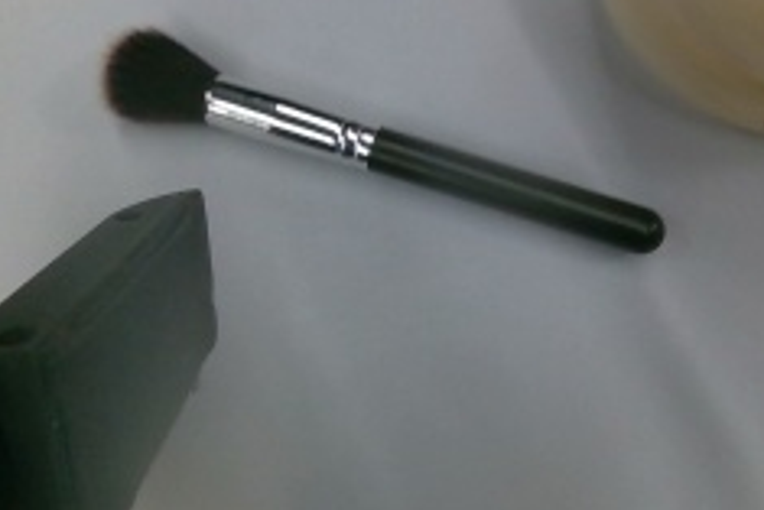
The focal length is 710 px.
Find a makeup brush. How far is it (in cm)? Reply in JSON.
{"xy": [164, 89], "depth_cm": 18.5}
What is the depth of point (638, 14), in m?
0.166
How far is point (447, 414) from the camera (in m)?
0.181
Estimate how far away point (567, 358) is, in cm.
17.9
